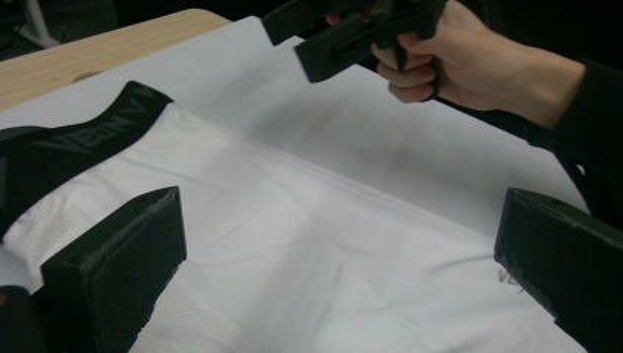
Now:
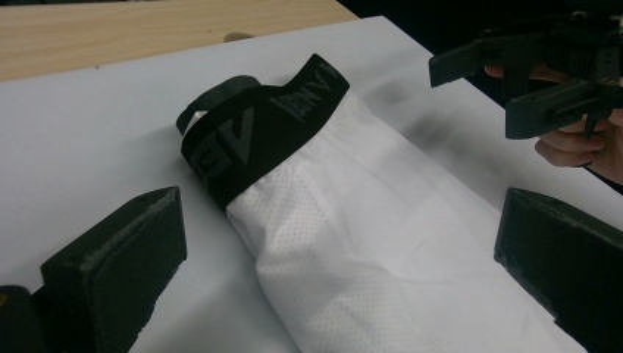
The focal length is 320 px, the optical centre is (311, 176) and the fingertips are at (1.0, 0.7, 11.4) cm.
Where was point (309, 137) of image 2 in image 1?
[91, 165]
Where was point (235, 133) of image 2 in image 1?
out of view
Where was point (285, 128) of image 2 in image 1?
[52, 165]
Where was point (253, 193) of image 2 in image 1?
[17, 229]
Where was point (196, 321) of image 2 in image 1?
out of view
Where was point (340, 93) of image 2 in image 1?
[157, 111]
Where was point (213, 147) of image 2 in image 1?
out of view
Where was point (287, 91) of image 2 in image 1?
[87, 126]
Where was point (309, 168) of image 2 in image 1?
[88, 192]
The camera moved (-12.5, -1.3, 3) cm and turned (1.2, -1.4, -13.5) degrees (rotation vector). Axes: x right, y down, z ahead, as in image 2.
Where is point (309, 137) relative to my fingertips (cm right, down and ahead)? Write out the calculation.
Same point in image 1: (91, 165)
Lens distortion: small
Without the rotation = (91, 165) rotated by (-1.2, 1.4, 13.5) degrees = (110, 123)
Parallax in x = 110 - 309 = -199 px
Pixels from centre = 110 - 311 = -201 px
Depth = (focal length × move right - pixels from centre × move ahead) / parallax = (320 × (-12.5) - (-201) × 3) / (-199) = (-4000 - (-603)) / (-199) = -3397 / (-199) = 17.1 cm
Right of the camera = (x - centre x) × depth / focal length = (309 - 311) × 17.1 / 320 = -0.1 cm
Down from the camera = (y - centre y) × depth / focal length = (137 - 176) × 17.1 / 320 = -2.1 cm
Offset = (right, down, depth) - fingertips = (-0.1, -2.1, 17.1) - (1.0, 0.7, 11.4) = (-1.1, -2.8, 5.7) cm
Would the fingertips close on that exact spot? no
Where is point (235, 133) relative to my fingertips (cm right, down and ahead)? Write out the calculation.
Same point in image 1: out of view, so can't triangulate
Estimated depth ≈ 13.7 cm
Right of the camera = (x - centre x) × depth / focal length = (235 - 311) × 13.7 / 320 = -3.3 cm
Down from the camera = (y - centre y) × depth / focal length = (133 - 176) × 13.7 / 320 = -1.8 cm
Offset = (right, down, depth) - fingertips = (-3.3, -1.8, 13.7) - (1.0, 0.7, 11.4) = (-4.3, -2.5, 2.3) cm
Would the fingertips close on that exact spot? no
